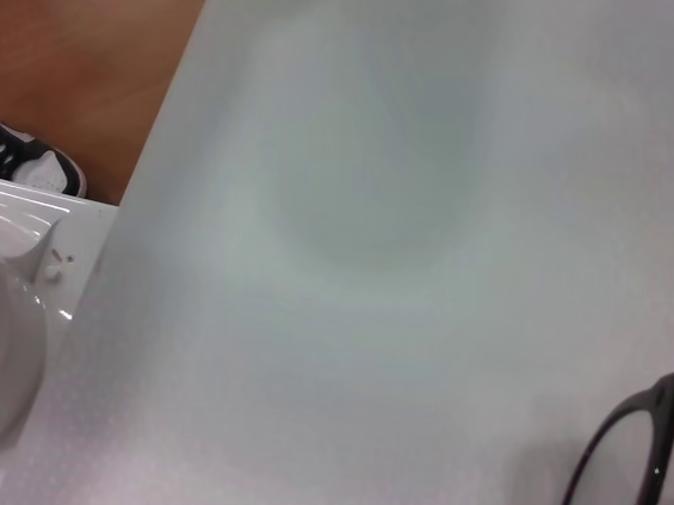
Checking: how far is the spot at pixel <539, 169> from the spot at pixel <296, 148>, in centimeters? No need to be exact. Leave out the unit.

9

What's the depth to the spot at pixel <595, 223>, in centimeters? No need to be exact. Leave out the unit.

25

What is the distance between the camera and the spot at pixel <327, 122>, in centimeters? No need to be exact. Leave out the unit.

27

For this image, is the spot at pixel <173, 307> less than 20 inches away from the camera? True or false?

true

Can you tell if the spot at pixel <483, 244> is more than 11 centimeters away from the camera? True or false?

true

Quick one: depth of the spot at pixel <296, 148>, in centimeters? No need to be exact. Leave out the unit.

26

